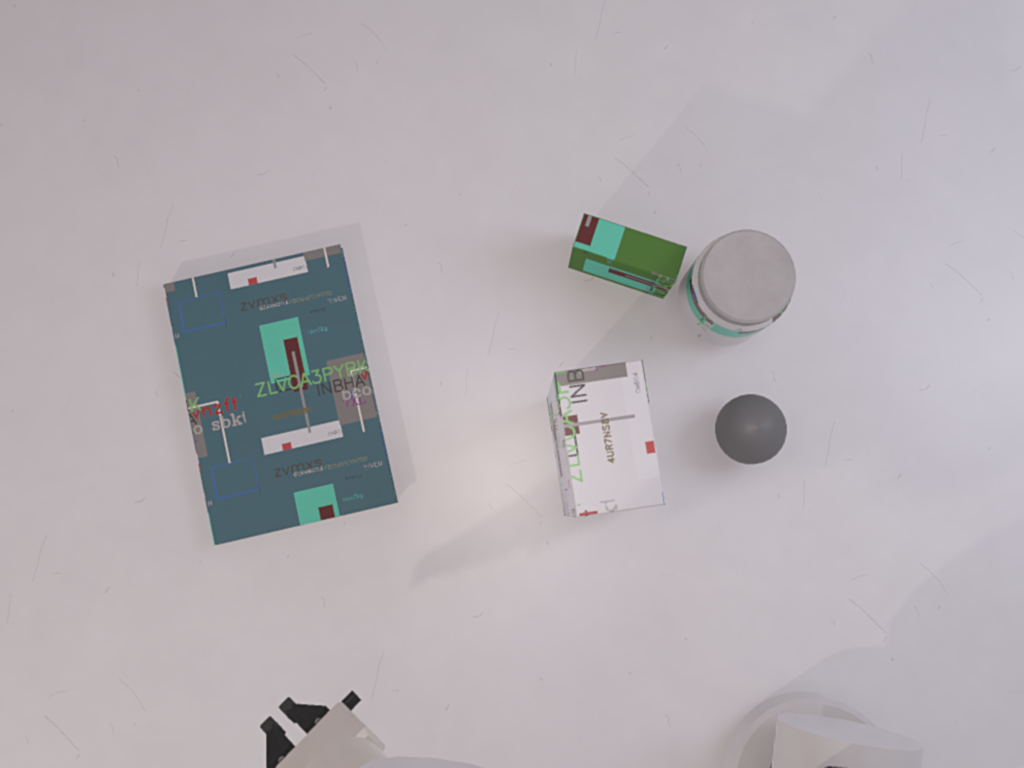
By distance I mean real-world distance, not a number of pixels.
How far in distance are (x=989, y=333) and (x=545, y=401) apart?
14.90 inches

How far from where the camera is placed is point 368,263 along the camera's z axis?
876mm

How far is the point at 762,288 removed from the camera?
2.531 ft

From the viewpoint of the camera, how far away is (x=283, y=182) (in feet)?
2.90

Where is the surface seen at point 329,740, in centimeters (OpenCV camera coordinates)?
(-12.1, 23.7, 68.5)

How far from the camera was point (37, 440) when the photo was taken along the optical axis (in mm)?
858

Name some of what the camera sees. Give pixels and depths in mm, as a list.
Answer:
- book (279, 394): 849 mm

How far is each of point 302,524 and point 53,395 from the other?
0.24 m

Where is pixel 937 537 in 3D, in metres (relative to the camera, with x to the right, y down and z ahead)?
(0.350, 0.126, 0.847)

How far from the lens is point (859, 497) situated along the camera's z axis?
2.793 ft

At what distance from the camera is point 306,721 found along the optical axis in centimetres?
71.5

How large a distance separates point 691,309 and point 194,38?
1.615 feet

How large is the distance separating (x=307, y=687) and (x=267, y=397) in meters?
0.24

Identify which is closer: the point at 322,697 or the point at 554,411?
the point at 554,411

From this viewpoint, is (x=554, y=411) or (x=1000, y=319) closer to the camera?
(x=554, y=411)

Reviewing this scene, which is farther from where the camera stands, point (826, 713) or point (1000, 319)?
point (1000, 319)

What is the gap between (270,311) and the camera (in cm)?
85.8

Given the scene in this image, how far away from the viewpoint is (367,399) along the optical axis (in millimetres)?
849
